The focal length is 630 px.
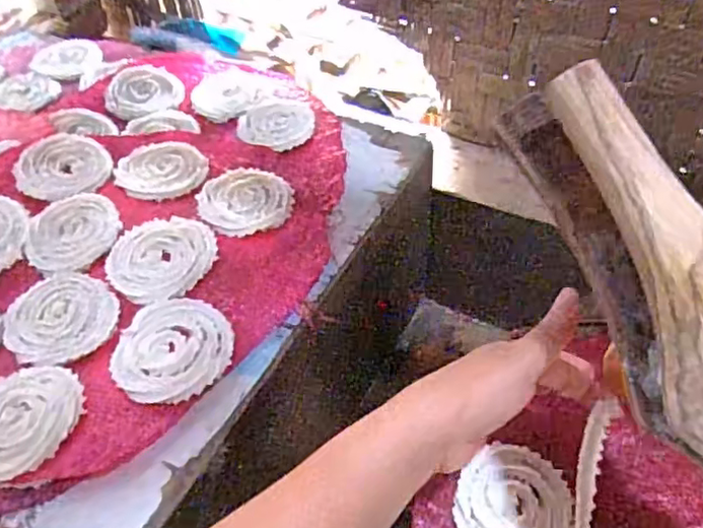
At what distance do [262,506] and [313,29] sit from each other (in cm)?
84.3

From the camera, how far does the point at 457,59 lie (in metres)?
0.767

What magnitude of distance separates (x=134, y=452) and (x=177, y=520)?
5.3cm

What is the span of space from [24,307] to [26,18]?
2.458ft

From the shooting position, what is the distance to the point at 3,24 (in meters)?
0.989

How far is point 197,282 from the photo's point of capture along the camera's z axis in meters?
0.476

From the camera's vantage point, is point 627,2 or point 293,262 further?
point 627,2

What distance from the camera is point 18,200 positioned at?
0.529m

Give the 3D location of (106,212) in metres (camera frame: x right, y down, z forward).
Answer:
(-0.206, -0.043, 0.523)

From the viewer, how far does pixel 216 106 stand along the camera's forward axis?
2.160 ft

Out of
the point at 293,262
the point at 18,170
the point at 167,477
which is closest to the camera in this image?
the point at 167,477

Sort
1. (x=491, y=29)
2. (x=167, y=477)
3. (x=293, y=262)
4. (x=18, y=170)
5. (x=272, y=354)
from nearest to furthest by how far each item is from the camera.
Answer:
1. (x=167, y=477)
2. (x=272, y=354)
3. (x=293, y=262)
4. (x=18, y=170)
5. (x=491, y=29)

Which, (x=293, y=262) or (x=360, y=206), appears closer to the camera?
(x=293, y=262)

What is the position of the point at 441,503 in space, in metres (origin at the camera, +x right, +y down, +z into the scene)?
(0.058, 0.153, 0.410)

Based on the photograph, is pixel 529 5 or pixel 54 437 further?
pixel 529 5

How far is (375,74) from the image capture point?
936mm

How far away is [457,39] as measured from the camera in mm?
751

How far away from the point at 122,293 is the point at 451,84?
50.1 centimetres

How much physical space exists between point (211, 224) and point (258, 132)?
147mm

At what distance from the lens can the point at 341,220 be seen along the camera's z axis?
1.768 ft

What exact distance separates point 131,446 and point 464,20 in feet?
1.921

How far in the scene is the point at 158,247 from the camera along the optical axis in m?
0.493

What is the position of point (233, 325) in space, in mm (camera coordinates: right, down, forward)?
(-86, 45, 459)
